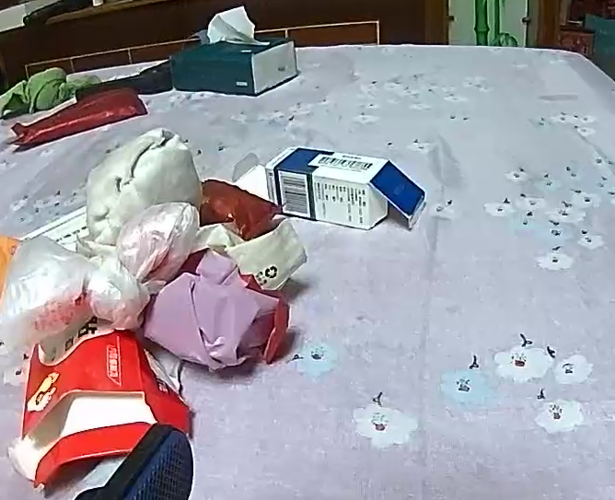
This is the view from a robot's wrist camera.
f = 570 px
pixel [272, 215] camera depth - 35.9 cm
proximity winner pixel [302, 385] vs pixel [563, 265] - pixel [302, 385]
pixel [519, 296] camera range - 27.8 cm
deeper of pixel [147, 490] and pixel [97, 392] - pixel [97, 392]
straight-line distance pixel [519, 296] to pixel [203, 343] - 16.1 cm
